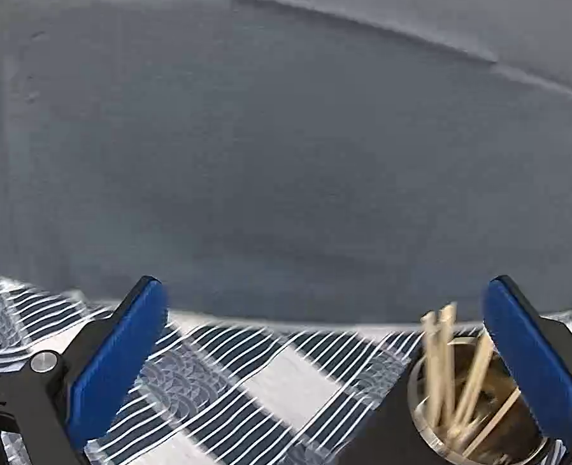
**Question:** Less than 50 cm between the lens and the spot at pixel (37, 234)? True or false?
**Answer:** True

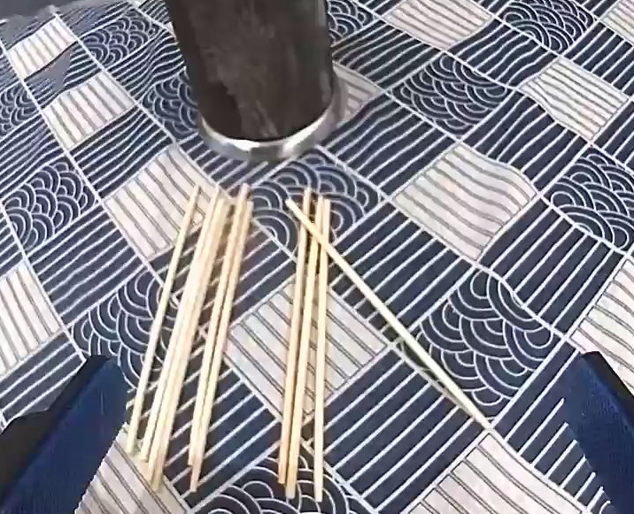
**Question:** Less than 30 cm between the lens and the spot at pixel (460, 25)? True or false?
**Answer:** False

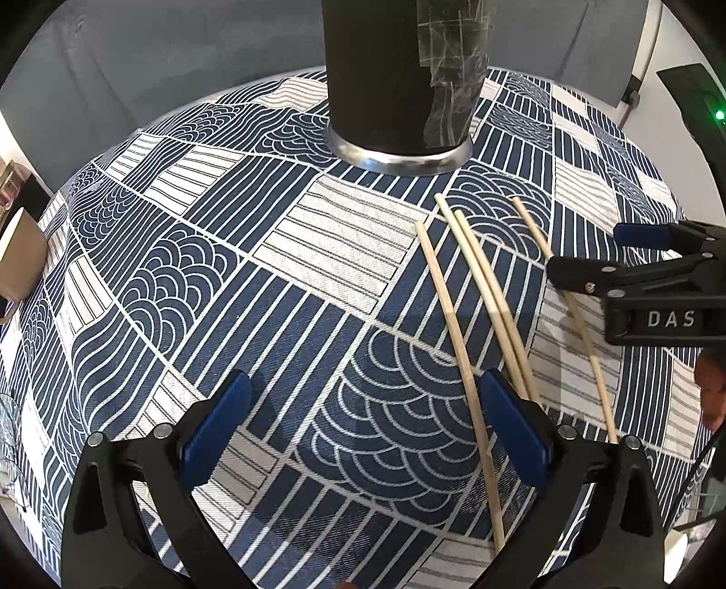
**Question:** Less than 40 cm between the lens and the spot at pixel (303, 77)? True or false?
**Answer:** True

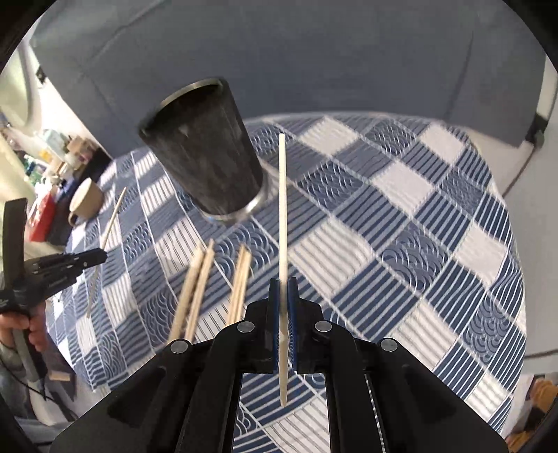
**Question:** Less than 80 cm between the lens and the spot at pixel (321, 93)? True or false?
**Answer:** True

